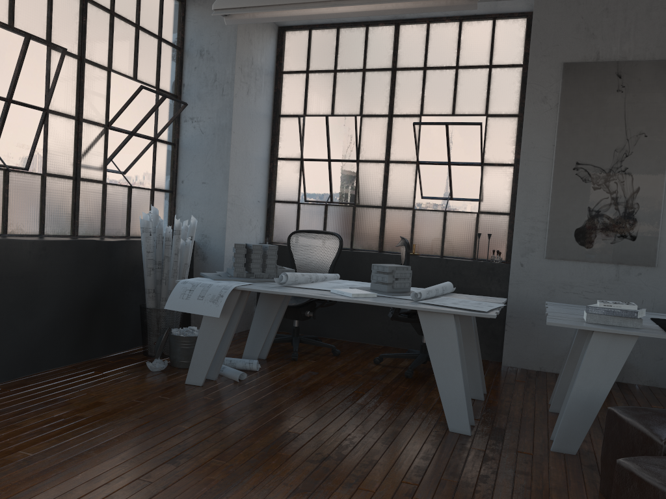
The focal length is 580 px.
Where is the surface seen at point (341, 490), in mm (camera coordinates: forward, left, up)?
(2453, -35, -957)

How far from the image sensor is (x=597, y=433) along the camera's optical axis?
11.3 feet

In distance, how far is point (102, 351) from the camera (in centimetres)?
444

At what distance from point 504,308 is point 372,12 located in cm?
279

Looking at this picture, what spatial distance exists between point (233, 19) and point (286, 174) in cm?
202

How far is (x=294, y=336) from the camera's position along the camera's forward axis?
5095 mm

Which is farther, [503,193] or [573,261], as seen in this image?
[503,193]

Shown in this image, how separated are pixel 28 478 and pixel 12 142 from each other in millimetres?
2542

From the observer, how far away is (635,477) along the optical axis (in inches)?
73.9

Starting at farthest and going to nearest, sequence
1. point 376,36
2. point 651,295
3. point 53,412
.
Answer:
1. point 376,36
2. point 651,295
3. point 53,412

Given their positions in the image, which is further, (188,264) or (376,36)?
(376,36)

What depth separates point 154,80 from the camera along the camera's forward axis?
5162 millimetres

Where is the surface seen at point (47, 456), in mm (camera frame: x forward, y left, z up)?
(2580, 1279, -855)

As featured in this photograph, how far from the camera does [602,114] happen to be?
4.73m

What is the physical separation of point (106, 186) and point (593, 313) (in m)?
3.73

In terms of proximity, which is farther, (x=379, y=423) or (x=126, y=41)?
(x=126, y=41)

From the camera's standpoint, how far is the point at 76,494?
7.40 ft

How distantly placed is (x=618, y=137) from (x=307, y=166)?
292cm

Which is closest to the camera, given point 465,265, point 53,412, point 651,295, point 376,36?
point 53,412

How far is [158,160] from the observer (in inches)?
209

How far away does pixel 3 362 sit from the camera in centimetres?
362

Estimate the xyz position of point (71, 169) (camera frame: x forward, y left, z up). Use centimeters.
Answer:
(436, 197, 73)

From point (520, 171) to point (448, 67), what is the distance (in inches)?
50.4
